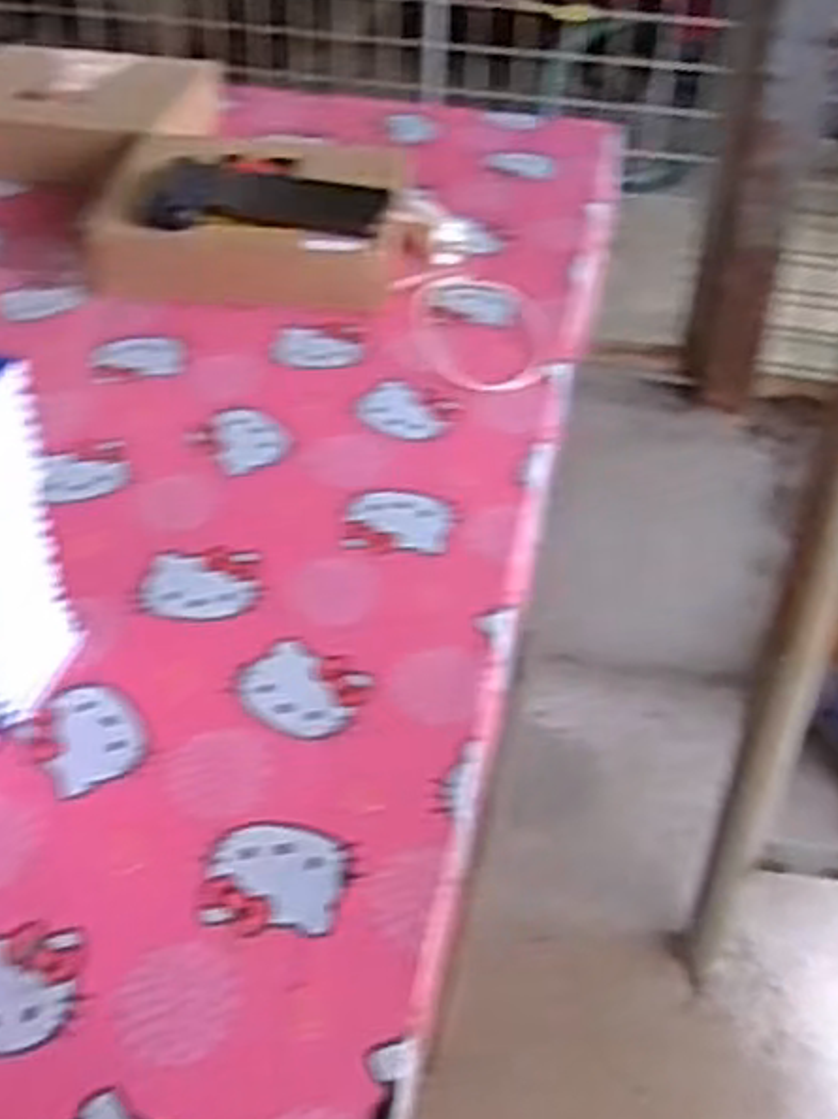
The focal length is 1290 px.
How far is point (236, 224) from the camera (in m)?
1.20
